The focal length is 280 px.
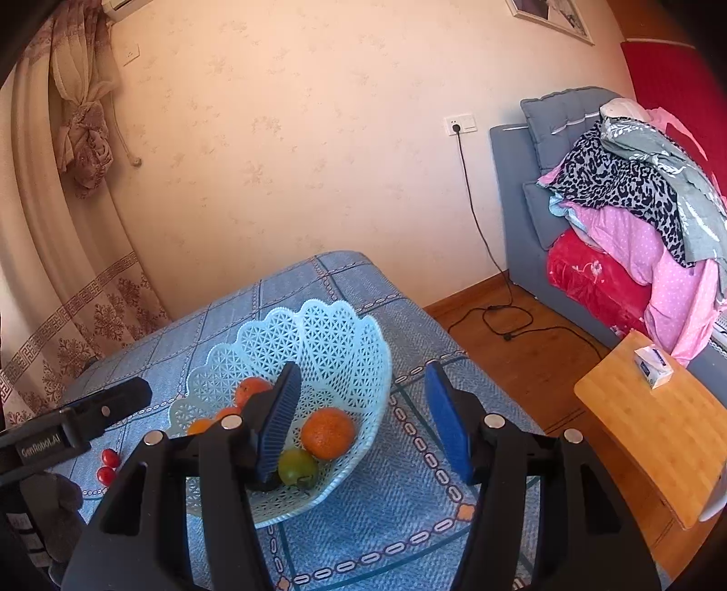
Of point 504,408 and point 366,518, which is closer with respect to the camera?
point 366,518

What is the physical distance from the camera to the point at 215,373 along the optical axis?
0.844 ft

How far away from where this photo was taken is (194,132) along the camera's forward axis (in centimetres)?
80.6

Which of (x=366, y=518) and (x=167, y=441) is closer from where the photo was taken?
(x=167, y=441)

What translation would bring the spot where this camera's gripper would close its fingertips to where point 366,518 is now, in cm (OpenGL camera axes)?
(0.3, -10.3, -0.7)

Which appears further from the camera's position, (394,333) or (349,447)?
(394,333)

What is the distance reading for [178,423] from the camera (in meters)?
0.201

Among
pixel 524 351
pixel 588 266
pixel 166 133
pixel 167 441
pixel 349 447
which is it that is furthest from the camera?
pixel 524 351

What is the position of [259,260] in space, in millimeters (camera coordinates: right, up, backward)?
(-419, 156, -1098)

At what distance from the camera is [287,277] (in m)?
0.509

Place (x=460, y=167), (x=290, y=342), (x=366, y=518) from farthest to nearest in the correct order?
(x=460, y=167)
(x=290, y=342)
(x=366, y=518)

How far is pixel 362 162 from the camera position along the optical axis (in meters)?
1.044

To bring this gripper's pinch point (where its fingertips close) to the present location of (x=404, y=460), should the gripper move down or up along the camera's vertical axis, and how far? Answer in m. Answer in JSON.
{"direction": "down", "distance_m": 0.076}

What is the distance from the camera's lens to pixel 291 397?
0.334 ft

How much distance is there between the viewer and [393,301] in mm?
347

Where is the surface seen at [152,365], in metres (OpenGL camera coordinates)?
(-0.371, -0.120, -0.387)

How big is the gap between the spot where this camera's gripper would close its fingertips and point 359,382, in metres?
0.097

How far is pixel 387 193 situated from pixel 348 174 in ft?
0.620

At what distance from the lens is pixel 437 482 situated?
0.147 meters

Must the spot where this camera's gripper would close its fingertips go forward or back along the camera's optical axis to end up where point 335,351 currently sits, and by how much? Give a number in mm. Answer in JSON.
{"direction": "forward", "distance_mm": 126}

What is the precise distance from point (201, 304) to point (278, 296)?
0.869 m

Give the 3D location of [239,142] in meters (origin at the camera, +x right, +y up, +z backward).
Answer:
(-0.468, 0.598, -0.882)

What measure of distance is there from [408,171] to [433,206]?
20.2cm

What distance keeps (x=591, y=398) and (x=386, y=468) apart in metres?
0.649

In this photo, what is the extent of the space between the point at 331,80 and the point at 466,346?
129.1 centimetres

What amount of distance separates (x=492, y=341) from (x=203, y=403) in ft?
4.012

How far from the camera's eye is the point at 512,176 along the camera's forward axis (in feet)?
3.627
